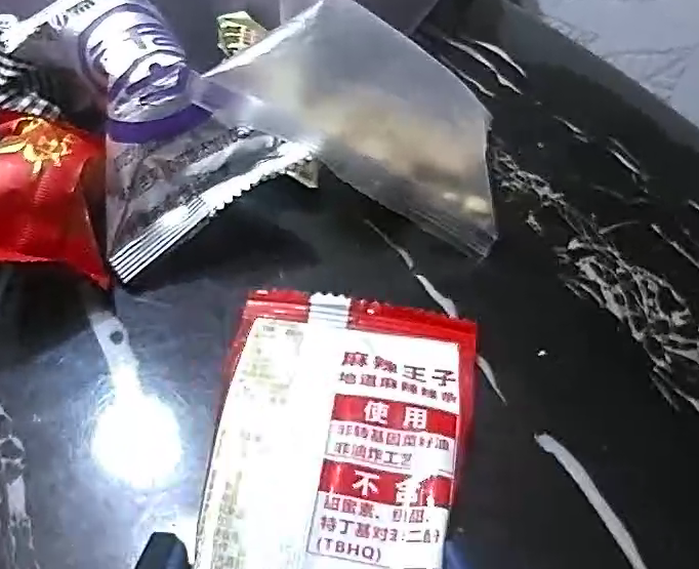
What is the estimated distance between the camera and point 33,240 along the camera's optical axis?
0.15 m

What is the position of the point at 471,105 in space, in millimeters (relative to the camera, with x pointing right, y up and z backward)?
(39, 58, -195)

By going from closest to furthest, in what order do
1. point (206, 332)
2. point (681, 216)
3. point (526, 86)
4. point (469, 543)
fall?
point (469, 543) < point (206, 332) < point (681, 216) < point (526, 86)

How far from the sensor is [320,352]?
0.460 feet

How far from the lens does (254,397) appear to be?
13.2 centimetres

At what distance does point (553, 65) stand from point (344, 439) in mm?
231

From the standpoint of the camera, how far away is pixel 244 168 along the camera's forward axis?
0.17 metres

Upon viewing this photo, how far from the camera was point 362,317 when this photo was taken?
14.7cm

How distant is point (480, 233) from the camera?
18.1cm

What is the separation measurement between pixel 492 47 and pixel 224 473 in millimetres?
248

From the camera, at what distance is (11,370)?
0.488ft

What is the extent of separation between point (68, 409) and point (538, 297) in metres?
0.13

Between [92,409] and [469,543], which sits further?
[92,409]

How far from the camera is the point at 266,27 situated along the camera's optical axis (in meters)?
0.22

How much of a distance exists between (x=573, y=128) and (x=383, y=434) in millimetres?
171

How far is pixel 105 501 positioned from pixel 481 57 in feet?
0.81

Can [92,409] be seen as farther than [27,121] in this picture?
No

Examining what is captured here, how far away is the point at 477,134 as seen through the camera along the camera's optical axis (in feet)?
0.63

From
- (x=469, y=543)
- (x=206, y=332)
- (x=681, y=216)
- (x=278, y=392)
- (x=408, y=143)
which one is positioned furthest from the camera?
(x=681, y=216)

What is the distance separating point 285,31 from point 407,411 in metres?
0.11

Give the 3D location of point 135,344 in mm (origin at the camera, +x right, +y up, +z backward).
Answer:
(-55, -15, -156)

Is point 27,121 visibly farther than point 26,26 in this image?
No

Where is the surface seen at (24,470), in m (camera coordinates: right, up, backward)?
(-0.076, -0.041, -0.129)
